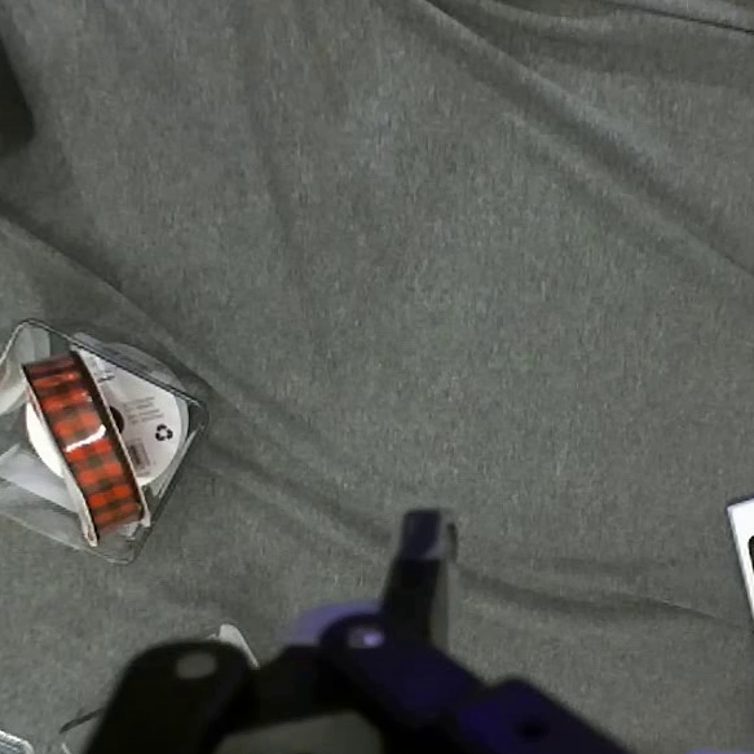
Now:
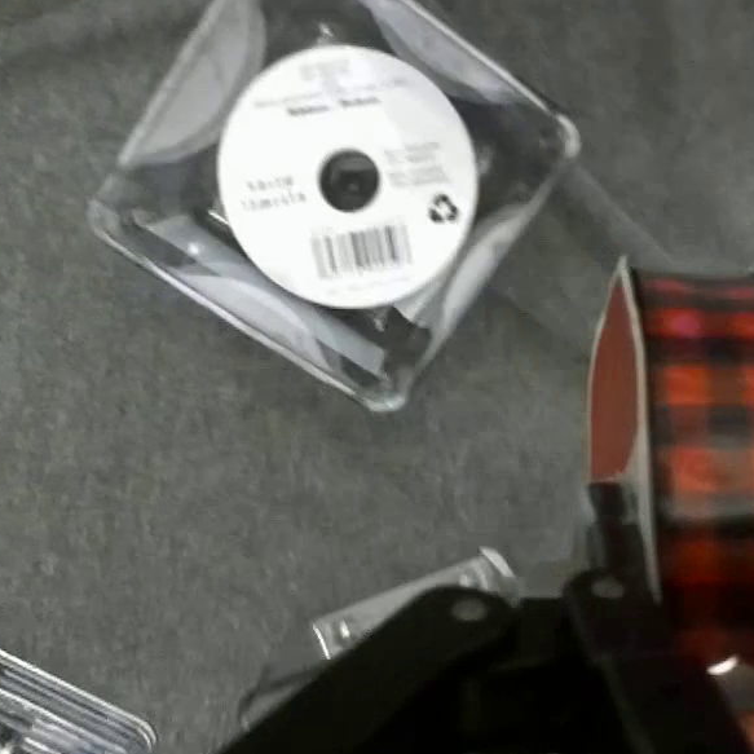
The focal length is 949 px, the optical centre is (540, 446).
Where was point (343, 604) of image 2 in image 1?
hidden
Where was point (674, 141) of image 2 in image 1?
[313, 374]
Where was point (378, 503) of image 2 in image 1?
[157, 599]
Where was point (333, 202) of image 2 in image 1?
hidden
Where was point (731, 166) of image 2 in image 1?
[352, 385]
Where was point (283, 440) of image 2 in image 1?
[92, 566]
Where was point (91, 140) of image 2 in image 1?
out of view
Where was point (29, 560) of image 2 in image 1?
out of view
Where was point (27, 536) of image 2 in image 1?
out of view
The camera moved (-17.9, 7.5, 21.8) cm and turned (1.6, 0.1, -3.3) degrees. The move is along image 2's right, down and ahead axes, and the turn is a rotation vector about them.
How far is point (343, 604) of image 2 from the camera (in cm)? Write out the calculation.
In image 1: hidden, so can't triangulate
Depth ≈ 36.7 cm
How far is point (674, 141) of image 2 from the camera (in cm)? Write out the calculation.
In image 1: (313, 374)
Lens distortion: small
With the camera's turn undone = (313, 374) rotated by (-1.6, -0.1, 3.3) degrees = (315, 388)
Disparity in x = 315 − 674 = -359 px
Pixels from centre = 315 − 540 = -225 px
Depth = (focal length × move right − pixels from centre × move ahead) / disparity = (949 × (-17.9) − (-225) × 21.8) / (-359) = (-16987.1 − (-4905)) / (-359) = -12082.1 / (-359) = 33.7 cm
